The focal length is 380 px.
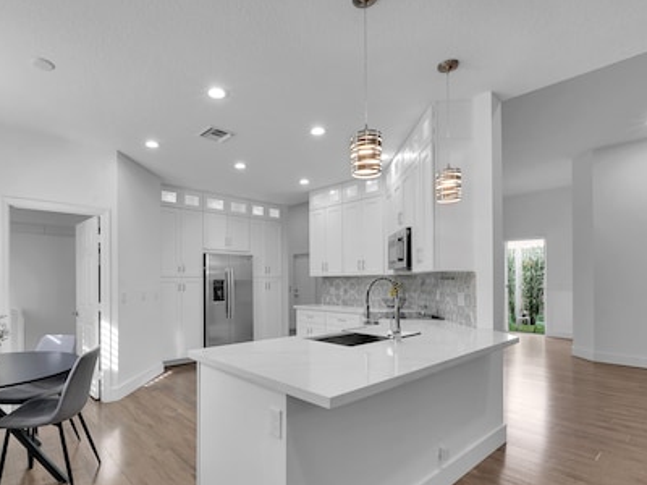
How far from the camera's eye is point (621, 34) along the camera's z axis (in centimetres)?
262

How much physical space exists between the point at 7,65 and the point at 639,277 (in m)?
7.25

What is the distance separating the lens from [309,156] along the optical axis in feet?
15.2

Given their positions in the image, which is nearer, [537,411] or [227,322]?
[537,411]

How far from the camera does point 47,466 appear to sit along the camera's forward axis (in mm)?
2067

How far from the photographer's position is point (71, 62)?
2428 mm

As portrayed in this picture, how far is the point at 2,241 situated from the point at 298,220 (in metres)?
4.74

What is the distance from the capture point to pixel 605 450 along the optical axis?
9.57 feet

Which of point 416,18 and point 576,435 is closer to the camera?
point 416,18

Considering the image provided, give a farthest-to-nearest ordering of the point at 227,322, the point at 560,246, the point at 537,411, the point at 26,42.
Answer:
the point at 560,246
the point at 227,322
the point at 537,411
the point at 26,42

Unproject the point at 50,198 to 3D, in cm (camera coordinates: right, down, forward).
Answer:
(-279, -44, 353)

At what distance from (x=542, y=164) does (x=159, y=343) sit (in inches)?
255

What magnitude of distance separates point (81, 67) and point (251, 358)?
232 cm

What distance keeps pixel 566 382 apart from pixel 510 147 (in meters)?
3.13

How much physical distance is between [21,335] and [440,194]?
19.1ft

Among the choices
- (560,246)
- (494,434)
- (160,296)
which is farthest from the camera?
(560,246)

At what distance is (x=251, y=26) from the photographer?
2.26m

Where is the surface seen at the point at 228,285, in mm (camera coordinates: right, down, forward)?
(-1627, 740, 6043)

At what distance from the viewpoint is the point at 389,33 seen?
2.42m

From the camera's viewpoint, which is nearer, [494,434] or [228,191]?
[494,434]

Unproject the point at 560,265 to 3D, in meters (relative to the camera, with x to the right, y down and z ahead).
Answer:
(4.56, 0.54, 8.14)

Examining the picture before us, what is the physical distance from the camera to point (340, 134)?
13.2 feet

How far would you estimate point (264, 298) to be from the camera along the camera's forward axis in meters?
6.59
